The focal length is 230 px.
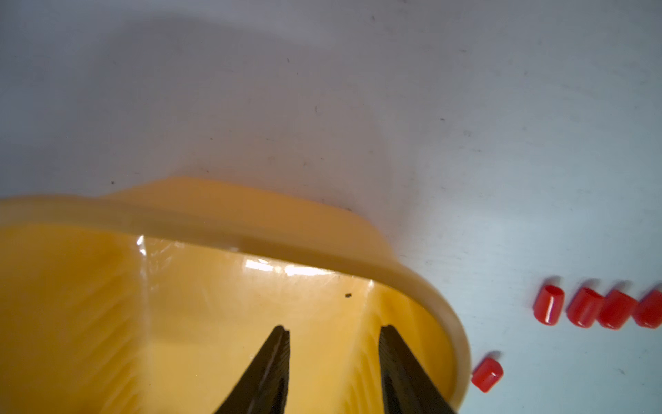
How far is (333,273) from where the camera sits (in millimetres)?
137

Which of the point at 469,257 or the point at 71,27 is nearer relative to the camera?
the point at 71,27

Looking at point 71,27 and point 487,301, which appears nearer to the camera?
point 71,27

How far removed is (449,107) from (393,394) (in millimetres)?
112

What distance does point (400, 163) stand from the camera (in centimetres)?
11.7

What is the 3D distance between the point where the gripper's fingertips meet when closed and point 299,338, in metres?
0.070

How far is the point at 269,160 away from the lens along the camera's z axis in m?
0.114

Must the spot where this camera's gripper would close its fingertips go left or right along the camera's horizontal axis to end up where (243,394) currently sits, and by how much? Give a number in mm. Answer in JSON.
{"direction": "left", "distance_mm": 24}

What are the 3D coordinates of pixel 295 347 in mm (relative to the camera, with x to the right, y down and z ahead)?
(-24, 90, 157)

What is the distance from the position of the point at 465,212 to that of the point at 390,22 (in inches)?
3.74

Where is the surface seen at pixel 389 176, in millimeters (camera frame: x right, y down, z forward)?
(30, -13, 119)

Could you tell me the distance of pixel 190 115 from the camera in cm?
10.5

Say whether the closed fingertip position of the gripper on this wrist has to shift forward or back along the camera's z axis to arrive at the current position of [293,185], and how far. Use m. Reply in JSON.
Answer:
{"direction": "forward", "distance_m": 0.023}

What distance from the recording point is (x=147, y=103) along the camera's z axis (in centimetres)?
10.3

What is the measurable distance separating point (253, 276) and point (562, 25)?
0.609 feet

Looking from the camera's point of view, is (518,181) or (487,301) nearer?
(518,181)

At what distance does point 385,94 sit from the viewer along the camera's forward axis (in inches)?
4.16

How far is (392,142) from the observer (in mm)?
113

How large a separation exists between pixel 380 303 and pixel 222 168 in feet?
0.369

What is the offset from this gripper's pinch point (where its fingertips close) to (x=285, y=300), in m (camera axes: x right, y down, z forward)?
(-0.029, 0.004, 0.048)

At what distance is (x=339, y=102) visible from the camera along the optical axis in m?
0.106

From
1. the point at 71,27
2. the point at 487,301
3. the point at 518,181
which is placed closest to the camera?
the point at 71,27

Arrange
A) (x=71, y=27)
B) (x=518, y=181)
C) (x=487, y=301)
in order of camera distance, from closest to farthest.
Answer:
(x=71, y=27) → (x=518, y=181) → (x=487, y=301)

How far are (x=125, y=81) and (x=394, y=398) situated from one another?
158mm

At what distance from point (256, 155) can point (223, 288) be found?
0.259ft

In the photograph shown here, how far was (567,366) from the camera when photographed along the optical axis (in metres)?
0.176

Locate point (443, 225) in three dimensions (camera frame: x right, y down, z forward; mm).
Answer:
(63, 11, 130)
